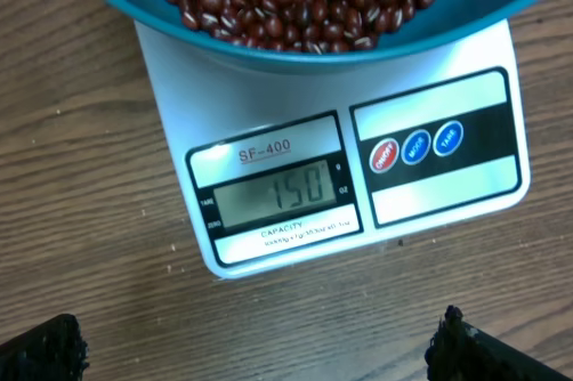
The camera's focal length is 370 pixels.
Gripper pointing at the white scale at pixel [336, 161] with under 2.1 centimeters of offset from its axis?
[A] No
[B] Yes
A
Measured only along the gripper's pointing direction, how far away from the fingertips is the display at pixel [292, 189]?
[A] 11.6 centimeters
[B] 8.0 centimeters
B
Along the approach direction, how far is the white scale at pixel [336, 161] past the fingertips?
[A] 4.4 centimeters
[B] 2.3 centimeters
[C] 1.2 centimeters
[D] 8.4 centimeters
D
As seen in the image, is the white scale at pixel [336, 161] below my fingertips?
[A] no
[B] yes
A
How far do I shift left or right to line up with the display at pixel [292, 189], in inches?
right: 0.5 inches
